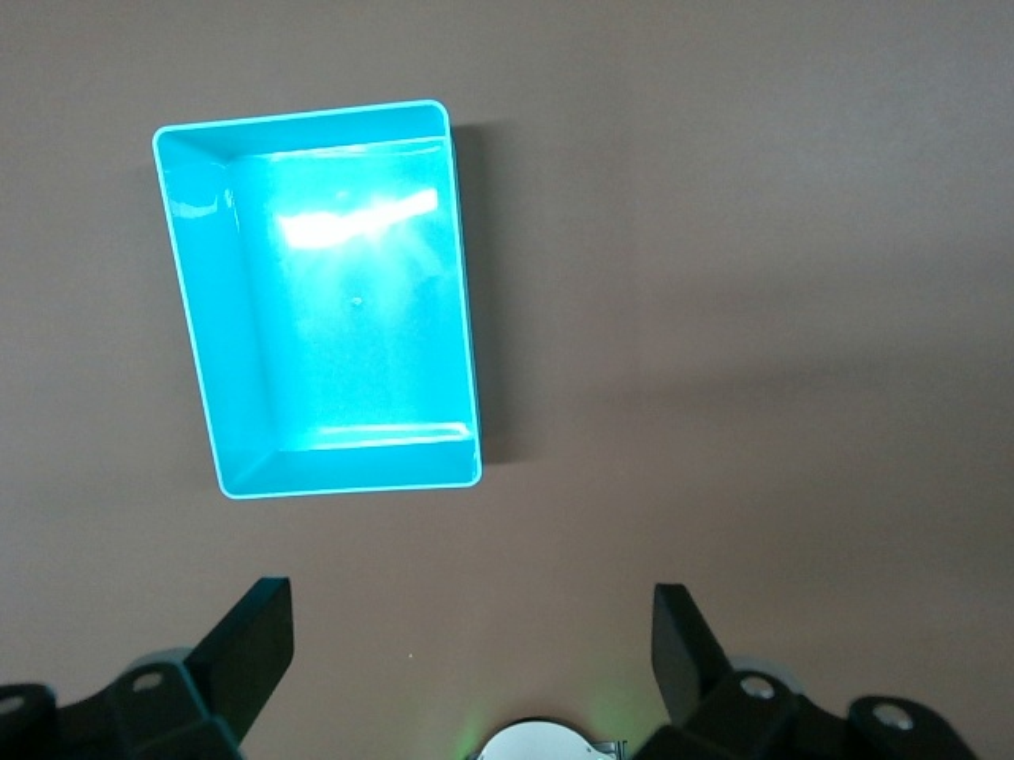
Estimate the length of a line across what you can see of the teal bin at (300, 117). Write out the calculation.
Physical size ≈ 32.6 cm
Edges: (300, 114), (339, 493)
Apparent size = √((339 - 300)² + (493 - 114)²) = 381 px
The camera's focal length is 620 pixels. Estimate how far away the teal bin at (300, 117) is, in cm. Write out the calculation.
Distance = focal length × physical size / apparent size = 620 × 32.6 / 381 = 53.0 cm
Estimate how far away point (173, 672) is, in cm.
11.1
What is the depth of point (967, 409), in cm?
61.4
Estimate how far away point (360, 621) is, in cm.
69.4
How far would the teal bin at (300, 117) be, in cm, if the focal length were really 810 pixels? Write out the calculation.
Distance = focal length × physical size / apparent size = 810 × 32.6 / 381 = 69.3 cm
